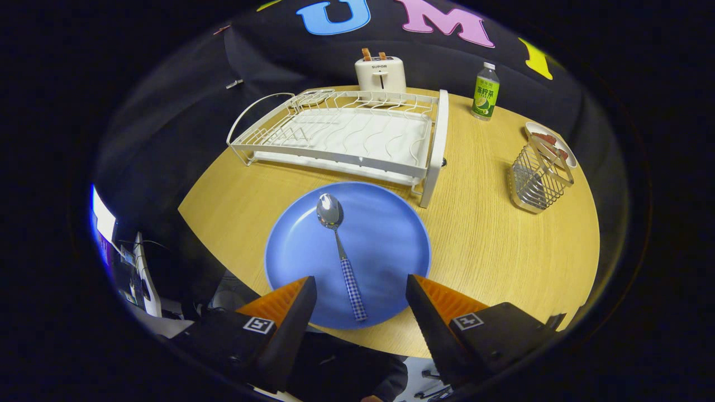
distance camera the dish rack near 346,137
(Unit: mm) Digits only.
348

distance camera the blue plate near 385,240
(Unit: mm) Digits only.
217

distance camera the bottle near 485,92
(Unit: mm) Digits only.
284

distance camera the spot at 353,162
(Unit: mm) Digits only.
224

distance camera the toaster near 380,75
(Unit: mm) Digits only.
323

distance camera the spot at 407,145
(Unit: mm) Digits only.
312

